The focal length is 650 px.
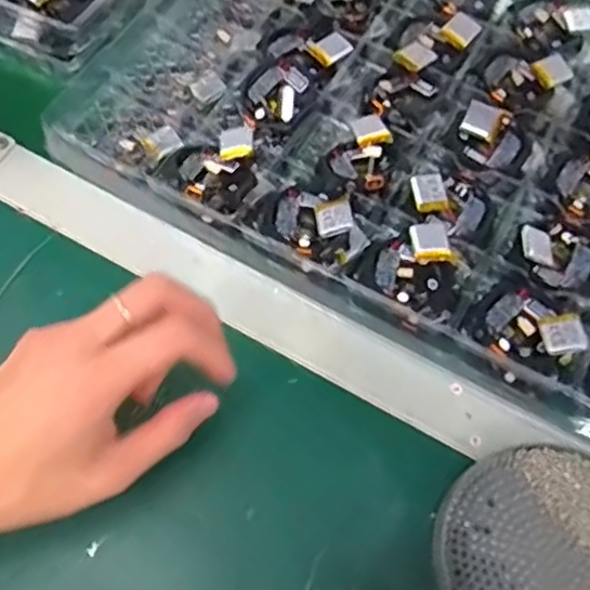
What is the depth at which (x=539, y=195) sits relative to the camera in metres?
0.42

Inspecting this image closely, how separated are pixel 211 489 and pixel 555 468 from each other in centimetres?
18.2

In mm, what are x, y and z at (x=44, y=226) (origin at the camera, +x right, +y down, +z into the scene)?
(-161, -44, 404)

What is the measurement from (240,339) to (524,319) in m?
0.16

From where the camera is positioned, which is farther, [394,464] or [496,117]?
[496,117]

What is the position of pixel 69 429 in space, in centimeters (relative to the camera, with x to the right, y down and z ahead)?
(-9.7, 5.8, 27.0)

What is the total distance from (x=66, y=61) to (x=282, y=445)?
319 millimetres

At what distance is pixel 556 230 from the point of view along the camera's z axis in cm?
41.3

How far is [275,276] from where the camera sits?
403mm

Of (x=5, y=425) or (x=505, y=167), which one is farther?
(x=505, y=167)

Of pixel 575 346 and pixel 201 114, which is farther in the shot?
pixel 201 114

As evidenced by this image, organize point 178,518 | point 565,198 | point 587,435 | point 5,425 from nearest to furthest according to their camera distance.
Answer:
point 5,425 < point 178,518 < point 587,435 < point 565,198

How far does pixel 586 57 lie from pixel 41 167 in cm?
39.1

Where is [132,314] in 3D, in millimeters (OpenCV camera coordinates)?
(-72, 9, 281)

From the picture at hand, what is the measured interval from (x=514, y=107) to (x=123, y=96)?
0.871 feet

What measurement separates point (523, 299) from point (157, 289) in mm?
219

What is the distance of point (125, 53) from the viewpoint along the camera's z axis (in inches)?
17.95

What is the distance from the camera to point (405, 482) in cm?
35.1

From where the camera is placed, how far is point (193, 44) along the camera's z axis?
47.6 cm

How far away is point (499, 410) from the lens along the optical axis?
379 millimetres

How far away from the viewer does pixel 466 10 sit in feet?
1.62

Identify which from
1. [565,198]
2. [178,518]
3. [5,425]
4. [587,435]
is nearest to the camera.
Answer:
[5,425]

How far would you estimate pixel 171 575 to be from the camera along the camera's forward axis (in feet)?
1.07
